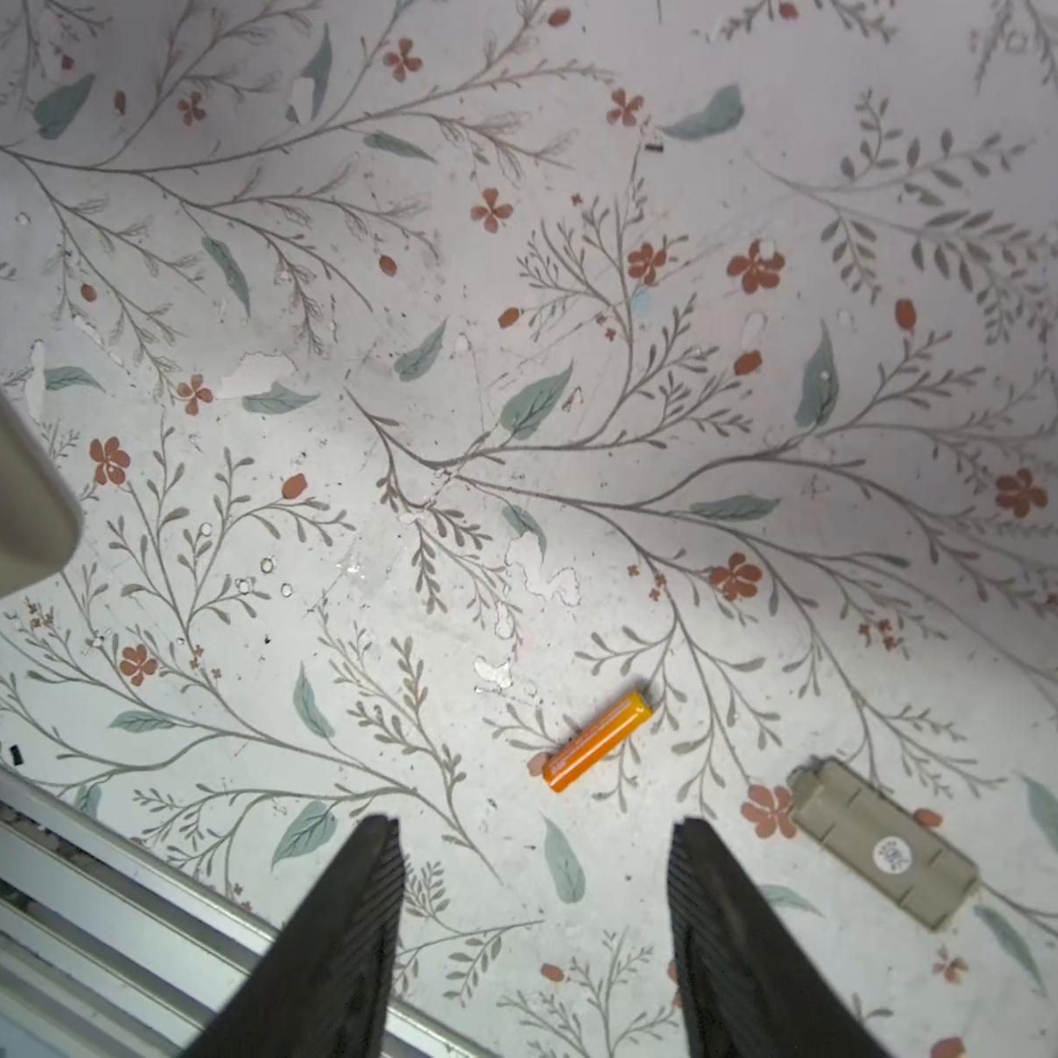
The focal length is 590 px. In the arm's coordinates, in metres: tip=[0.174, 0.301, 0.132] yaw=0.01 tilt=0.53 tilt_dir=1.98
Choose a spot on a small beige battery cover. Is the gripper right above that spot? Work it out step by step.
Small beige battery cover: at (920, 872)
Where the gripper would land: (601, 675)
Offset right in the image ≈ 0.101 m
Offset up in the image ≈ -0.055 m
Image right, in the arm's axes = (cos(yaw), sin(yaw)) = (cos(0.01), sin(0.01)) = (1.000, 0.010)
Image up, in the arm's axes = (-sin(yaw), cos(yaw)) = (-0.010, 1.000)
Move = offset right × image right + offset up × image up = 0.101 × (1.000, 0.010) + (-0.055) × (-0.010, 1.000) = (0.102, -0.054) m
Goal = tip + move = (0.174, 0.301) + (0.102, -0.054) = (0.276, 0.247) m
Length of the move = √(0.102² + (-0.054)²) = 0.115 m
Lined up (within 0.02 m)? 0.115 ≥ 0.02, so no
